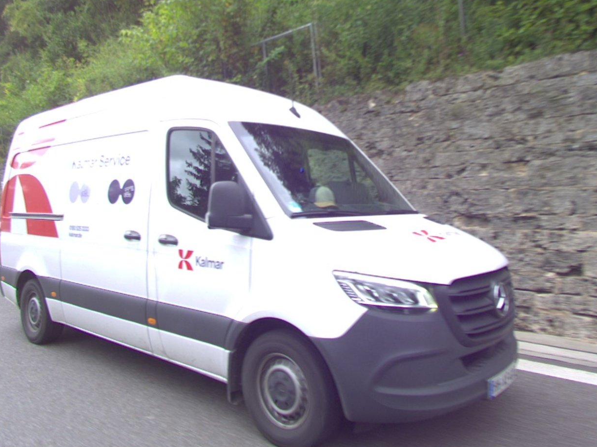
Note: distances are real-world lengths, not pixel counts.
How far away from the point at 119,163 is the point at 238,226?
1298 millimetres

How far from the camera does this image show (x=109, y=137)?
15.0ft

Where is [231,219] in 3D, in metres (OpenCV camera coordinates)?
(-0.59, -0.04, 4.22)

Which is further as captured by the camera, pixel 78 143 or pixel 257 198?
pixel 257 198

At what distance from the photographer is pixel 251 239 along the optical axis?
12.8 feet

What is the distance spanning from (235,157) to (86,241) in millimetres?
1932

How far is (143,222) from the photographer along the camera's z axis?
3955mm

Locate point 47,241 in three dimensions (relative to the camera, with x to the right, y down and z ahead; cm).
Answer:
(-256, 17, 494)

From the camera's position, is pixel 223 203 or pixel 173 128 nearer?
pixel 223 203

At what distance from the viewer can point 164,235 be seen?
382cm

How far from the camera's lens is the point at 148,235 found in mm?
3874

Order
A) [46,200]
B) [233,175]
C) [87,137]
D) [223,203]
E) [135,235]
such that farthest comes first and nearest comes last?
[233,175]
[46,200]
[87,137]
[223,203]
[135,235]

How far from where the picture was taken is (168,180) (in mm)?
3995

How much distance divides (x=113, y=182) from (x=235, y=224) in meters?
1.16

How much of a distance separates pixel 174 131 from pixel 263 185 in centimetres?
115

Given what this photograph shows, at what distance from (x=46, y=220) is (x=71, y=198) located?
12.9 inches

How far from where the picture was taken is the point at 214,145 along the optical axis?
540 centimetres

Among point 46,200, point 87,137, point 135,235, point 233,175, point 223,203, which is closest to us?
point 135,235

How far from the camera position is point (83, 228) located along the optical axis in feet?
14.7

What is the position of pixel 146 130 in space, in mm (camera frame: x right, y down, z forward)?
(-1550, -917, 4884)

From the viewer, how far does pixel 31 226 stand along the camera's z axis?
204 inches

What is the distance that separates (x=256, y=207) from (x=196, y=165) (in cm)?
172

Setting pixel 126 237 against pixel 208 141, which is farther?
pixel 208 141
